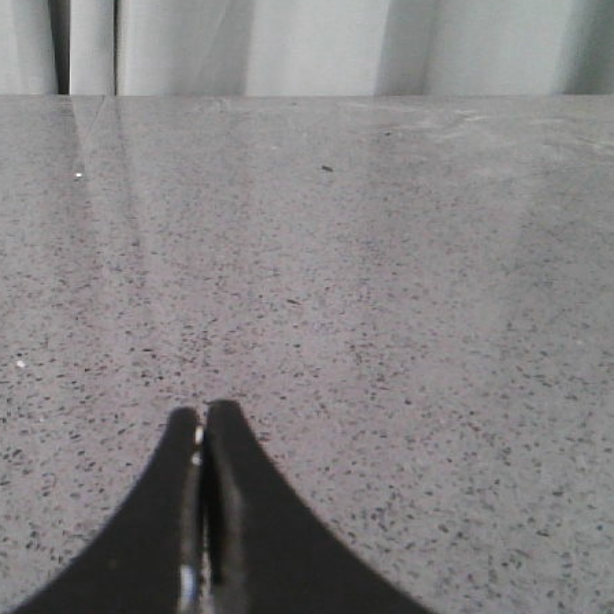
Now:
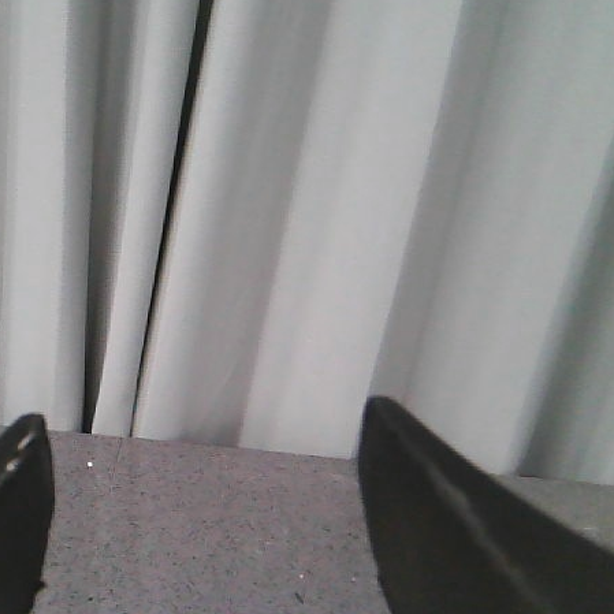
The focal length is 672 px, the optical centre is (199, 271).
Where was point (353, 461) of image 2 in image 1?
[376, 98]
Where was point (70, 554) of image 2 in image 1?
[50, 161]
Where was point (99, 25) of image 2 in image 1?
out of view
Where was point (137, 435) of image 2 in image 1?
[122, 96]
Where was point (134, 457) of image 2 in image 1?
[122, 113]
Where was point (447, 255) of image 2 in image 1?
out of view
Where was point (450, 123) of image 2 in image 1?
out of view
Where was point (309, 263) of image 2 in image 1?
out of view
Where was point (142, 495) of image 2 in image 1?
[133, 126]
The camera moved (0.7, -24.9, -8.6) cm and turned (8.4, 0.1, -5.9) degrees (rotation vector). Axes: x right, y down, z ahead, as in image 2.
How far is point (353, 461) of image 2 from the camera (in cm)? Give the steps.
Same point in image 1: (376, 98)
Lens distortion: small
With the camera's turn undone = (376, 98) rotated by (-8.4, -0.1, 5.9) degrees = (382, 218)
Parallax in y = 218 - 461 = -243 px
Pixels from centre = 218 - 271 = -53 px
Depth = (focal length * move down - pixels from centre * move ahead) / parallax = (672 * (-24.9) - (-53) * (-8.6)) / (-243) = (-16732.8 - 455.8) / (-243) = -17188.6 / (-243) = 70.7 cm
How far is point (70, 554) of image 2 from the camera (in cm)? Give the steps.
Same point in image 1: (50, 161)
Lens distortion: small
With the camera's turn undone = (50, 161) rotated by (-8.4, -0.1, 5.9) degrees = (58, 246)
Parallax in y = 246 - 554 = -308 px
Pixels from centre = 246 - 271 = -25 px
Depth = (focal length * move down - pixels from centre * move ahead) / parallax = (672 * (-24.9) - (-25) * (-8.6)) / (-308) = (-16732.8 - 215) / (-308) = -16947.8 / (-308) = 55.0 cm
